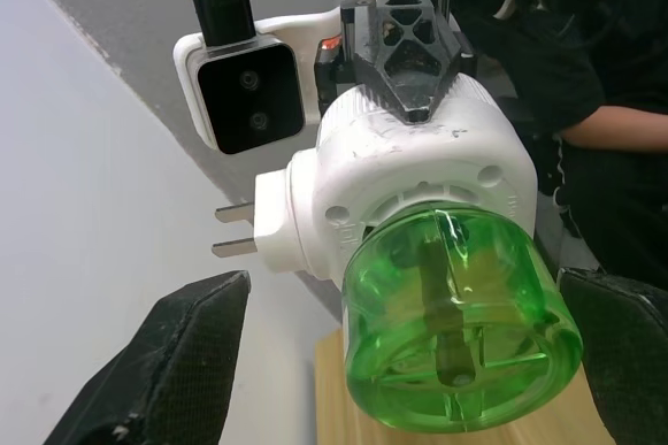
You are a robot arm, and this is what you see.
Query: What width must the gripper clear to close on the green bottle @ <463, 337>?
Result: Roughly 1.7 inches.
